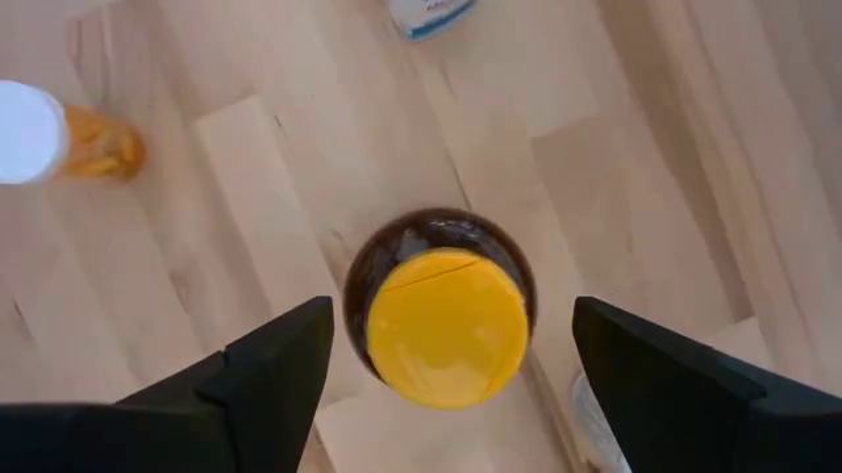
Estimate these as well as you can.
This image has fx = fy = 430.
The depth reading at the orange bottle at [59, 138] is 19 centimeters.
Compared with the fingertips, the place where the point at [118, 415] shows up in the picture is lower.
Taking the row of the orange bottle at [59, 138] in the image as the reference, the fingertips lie below it.
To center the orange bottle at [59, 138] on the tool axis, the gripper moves 17 centimeters to the left and 3 centimeters up.
